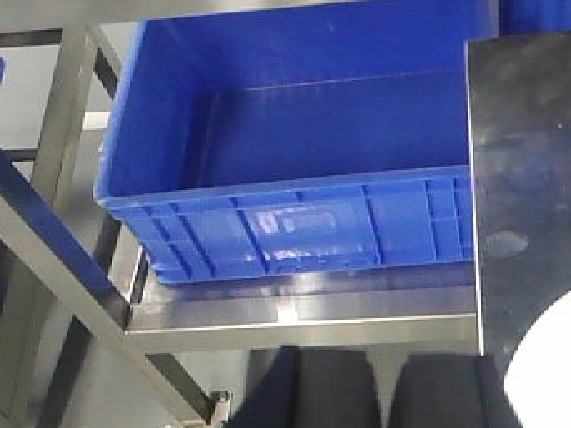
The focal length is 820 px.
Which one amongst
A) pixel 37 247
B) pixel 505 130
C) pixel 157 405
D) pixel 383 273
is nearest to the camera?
pixel 505 130

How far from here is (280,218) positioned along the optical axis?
881 millimetres

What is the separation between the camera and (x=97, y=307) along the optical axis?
925 mm

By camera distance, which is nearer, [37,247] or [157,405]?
[37,247]

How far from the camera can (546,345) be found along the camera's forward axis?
399mm

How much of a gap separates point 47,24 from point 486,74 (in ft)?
0.978

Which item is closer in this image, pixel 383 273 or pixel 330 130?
pixel 383 273

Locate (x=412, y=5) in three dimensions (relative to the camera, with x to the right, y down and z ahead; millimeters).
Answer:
(158, -260, 1018)

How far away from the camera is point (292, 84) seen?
1.151 m

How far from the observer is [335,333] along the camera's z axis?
0.931 metres

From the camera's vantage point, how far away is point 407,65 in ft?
3.610

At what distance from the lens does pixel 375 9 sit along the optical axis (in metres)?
1.029

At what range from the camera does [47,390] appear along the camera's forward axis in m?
1.515

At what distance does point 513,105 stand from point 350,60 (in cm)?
61.4

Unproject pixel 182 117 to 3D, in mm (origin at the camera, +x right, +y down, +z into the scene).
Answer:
(-134, -127, 1097)

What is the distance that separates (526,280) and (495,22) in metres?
0.660

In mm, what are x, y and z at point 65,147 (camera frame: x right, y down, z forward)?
(-364, -112, 1424)

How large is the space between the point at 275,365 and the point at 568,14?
1006 millimetres

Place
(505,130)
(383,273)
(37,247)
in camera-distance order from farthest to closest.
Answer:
(383,273) → (37,247) → (505,130)

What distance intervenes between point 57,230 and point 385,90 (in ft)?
1.567

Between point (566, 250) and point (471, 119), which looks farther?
point (471, 119)

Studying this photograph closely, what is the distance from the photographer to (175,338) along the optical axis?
983 millimetres

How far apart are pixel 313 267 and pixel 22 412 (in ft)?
2.149
